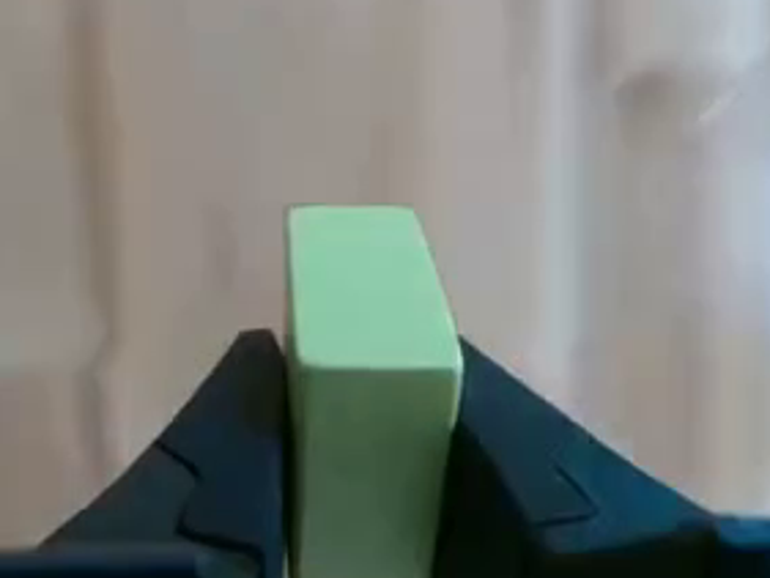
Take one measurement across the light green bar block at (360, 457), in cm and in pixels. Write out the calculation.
True size ≈ 1.3 cm
Opposite edges: (297, 457), (445, 457)
Apparent size = 445 - 297 = 148 px
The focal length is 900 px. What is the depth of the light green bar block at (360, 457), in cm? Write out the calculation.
Depth = focal length × true size / apparent size = 900 × 1.3 / 148 = 7.9 cm
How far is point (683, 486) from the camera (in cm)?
18.9
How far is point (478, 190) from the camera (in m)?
0.165
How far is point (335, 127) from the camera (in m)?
0.155
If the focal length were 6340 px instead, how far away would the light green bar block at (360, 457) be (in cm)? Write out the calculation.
Depth = focal length × true size / apparent size = 6340 × 1.3 / 148 = 55.7 cm
